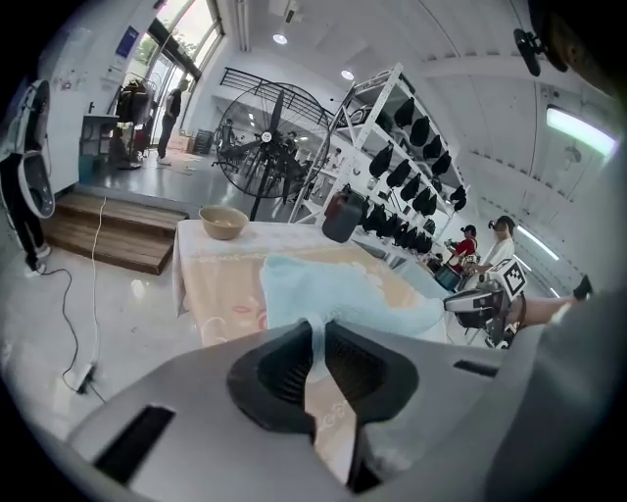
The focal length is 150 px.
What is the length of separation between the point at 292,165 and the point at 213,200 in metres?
1.184

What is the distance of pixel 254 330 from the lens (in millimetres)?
189

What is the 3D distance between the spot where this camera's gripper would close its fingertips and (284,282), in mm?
165

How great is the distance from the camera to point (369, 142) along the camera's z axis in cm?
110.2

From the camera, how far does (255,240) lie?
385 millimetres

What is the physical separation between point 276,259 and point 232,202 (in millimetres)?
1780

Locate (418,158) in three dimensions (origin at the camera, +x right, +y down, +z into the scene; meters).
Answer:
(1.186, -1.027, 1.324)

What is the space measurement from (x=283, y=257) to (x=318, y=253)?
0.172 meters

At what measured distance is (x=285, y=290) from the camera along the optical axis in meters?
0.248

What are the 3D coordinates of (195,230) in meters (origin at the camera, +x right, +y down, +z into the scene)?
(-0.286, -0.043, 0.300)

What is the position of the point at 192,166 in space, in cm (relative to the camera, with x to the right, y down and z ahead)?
(-251.9, -170.6, 231.4)

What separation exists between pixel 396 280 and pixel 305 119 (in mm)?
6903

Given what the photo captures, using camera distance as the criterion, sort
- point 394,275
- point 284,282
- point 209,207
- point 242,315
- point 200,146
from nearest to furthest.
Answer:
point 242,315
point 284,282
point 209,207
point 394,275
point 200,146

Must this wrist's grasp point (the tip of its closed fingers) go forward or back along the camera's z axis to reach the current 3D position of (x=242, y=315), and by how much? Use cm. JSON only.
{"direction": "forward", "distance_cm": 9.0}

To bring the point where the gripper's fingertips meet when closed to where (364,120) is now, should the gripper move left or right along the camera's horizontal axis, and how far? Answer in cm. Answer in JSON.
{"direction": "right", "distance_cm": 36.1}

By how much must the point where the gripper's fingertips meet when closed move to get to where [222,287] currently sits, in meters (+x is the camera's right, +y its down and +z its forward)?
(-0.162, 0.013, 0.113)

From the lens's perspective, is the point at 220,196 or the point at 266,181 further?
the point at 220,196

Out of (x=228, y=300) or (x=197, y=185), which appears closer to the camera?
(x=228, y=300)

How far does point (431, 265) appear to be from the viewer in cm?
168.3

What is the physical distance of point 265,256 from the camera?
0.347m

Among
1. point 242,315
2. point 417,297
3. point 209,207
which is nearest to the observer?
point 242,315

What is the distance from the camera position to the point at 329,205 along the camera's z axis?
1.852 ft

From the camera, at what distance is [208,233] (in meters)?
0.304

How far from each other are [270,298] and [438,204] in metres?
2.222

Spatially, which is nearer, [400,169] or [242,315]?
[242,315]

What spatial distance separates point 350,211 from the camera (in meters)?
0.584

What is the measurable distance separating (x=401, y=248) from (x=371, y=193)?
91.2 centimetres
